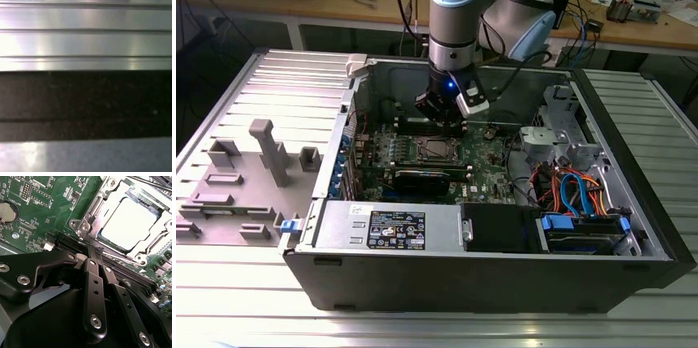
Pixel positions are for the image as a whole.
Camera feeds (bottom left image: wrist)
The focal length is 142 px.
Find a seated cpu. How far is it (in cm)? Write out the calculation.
Position in the image: (129, 223)
Endpoints: (116, 244), (143, 206)
Size in pixels = √((143 − 116)² + (244 − 206)²) = 47 px
Real size ≈ 4.3 cm
Depth = focal length × real size / size in pixels = 142 × 4.3 / 47 = 13.0 cm
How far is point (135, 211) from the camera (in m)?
0.13
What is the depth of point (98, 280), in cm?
9.5
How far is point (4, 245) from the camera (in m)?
0.17
